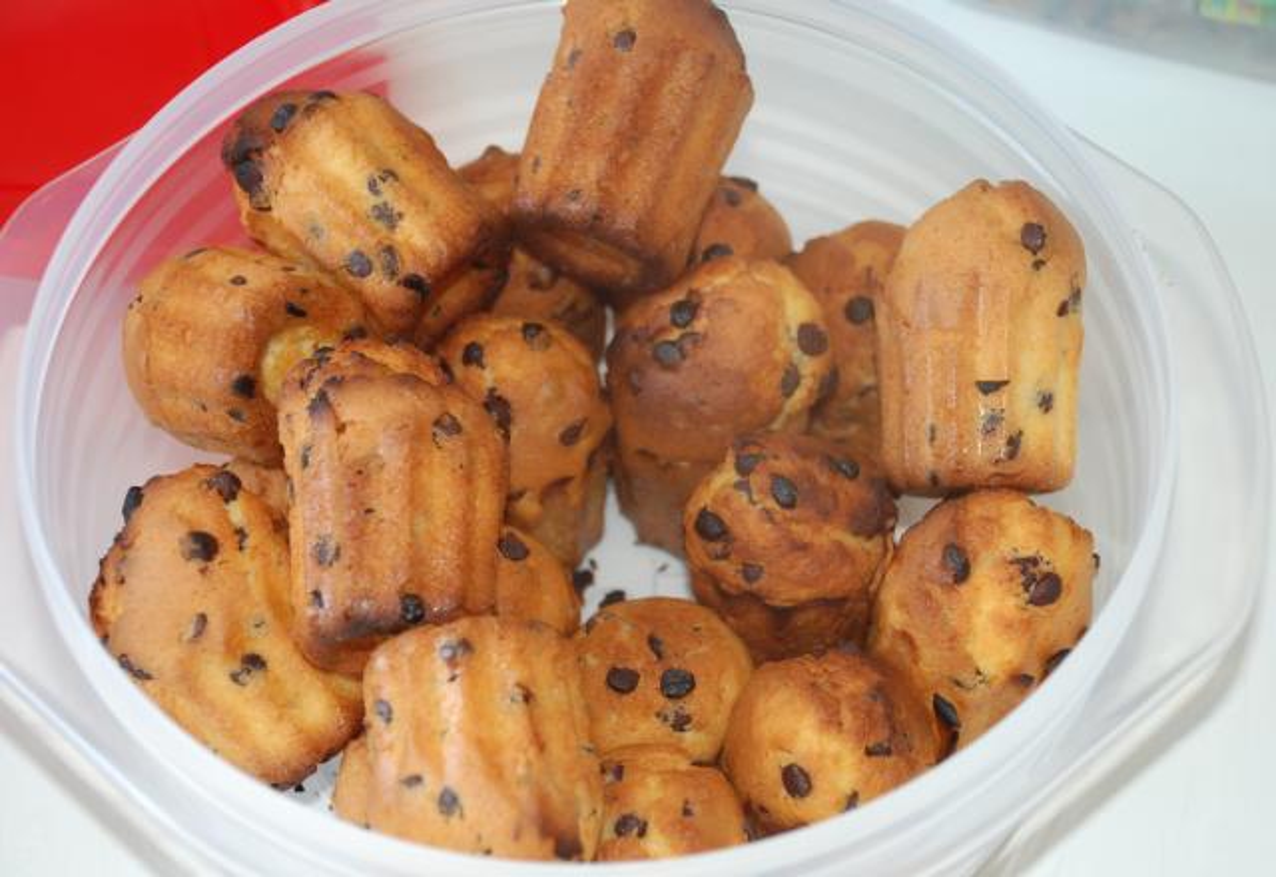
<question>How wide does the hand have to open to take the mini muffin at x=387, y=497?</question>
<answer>The mini muffin at x=387, y=497 is roughly 1.3 inches across.</answer>
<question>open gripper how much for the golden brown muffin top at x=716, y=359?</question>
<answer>The physical width of the golden brown muffin top at x=716, y=359 comes out to 1.6 inches.</answer>
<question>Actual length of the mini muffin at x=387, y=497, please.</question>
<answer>Along its longest axis, the mini muffin at x=387, y=497 measures 2.0 inches.</answer>
